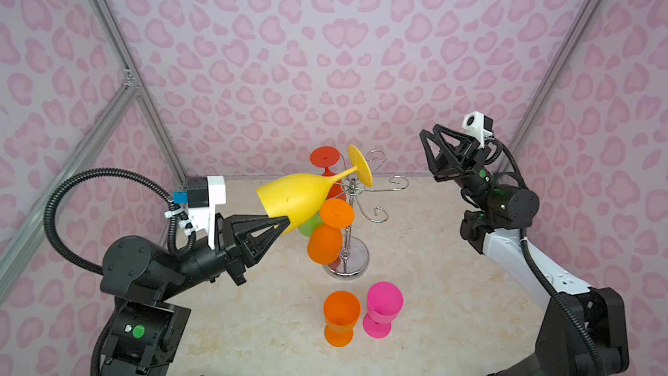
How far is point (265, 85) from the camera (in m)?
0.995
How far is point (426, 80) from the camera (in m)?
0.985
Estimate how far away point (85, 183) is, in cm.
37.4
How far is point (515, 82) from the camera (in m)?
0.983
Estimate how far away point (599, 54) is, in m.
0.823
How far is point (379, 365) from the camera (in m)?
0.822
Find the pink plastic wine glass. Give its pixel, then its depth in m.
(384, 299), 0.761 m
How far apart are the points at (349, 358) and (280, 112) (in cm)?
74.2
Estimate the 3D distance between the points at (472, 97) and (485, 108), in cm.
7.2
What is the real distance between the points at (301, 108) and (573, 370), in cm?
90.2
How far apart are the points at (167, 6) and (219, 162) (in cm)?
51.4
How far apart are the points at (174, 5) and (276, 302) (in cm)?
80.9
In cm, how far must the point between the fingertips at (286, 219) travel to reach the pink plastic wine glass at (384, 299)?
38.9
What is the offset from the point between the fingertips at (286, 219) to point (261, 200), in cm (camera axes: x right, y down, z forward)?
-3.4, -2.7, -1.0
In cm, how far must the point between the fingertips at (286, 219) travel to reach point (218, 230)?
9.6
